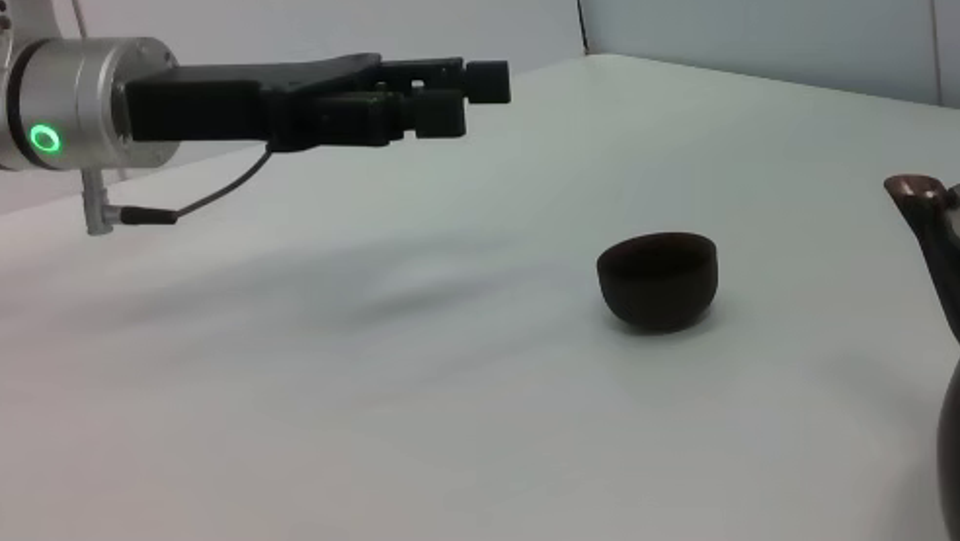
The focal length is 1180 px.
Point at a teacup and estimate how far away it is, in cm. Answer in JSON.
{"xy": [660, 278], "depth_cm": 48.3}
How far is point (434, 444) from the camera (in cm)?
42.7
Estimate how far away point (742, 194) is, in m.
0.643
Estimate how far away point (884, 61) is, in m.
0.791
